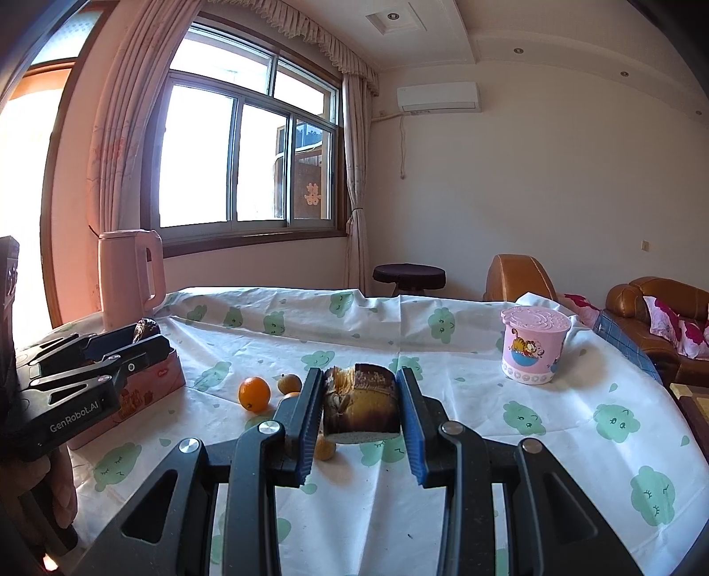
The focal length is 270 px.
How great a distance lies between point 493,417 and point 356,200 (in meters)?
2.34

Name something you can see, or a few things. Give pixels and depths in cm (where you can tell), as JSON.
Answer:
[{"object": "cloth", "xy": [443, 488]}, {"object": "pink cup", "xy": [532, 350], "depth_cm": 28.5}]

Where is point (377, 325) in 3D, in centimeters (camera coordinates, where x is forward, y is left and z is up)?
(43.1, -3.2, -3.2)

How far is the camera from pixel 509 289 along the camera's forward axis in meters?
1.13

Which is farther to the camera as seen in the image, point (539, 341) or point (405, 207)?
point (405, 207)

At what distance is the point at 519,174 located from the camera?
187.1cm

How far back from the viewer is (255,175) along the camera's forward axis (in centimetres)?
161.4

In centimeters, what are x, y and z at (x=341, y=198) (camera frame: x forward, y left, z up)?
(236.5, 14.8, 97.9)

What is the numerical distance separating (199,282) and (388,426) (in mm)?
1487

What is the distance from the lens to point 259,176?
165.0cm

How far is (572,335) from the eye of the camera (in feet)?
1.04

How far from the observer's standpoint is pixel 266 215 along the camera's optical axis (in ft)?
5.85

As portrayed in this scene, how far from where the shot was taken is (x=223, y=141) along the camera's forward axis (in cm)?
130.7

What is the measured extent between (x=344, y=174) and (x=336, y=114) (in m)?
0.63

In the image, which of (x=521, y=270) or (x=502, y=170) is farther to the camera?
(x=502, y=170)

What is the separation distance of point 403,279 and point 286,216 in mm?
1008

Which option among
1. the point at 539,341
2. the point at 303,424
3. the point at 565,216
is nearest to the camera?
the point at 303,424

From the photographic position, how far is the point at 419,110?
2.10 m
